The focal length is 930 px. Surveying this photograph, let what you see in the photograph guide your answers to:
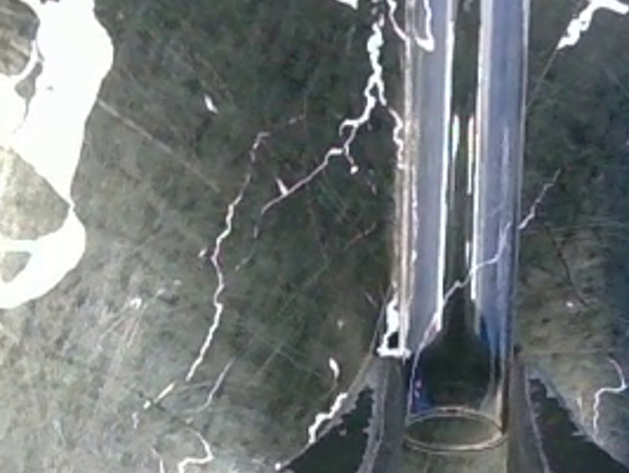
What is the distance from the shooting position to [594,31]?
0.143 meters

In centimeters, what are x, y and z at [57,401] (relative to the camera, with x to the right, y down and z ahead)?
(-4.0, 2.7, 15.6)

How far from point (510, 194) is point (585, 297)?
0.023 m

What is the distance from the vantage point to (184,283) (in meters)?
0.152

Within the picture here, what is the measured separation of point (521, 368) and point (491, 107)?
40 millimetres

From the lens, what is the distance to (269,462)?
157mm

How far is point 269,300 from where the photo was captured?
15.2 cm

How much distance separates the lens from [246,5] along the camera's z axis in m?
0.145

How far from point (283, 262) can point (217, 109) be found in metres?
0.026

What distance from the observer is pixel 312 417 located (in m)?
0.156

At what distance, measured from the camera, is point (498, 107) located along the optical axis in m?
0.140

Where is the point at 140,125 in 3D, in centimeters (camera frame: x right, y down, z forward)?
(-2.6, -1.7, 14.8)

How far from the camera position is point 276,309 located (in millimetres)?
152

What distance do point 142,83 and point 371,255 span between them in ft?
0.144

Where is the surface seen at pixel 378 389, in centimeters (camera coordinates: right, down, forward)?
(0.9, 2.1, 12.6)

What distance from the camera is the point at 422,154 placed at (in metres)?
0.144

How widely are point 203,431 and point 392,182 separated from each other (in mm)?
52
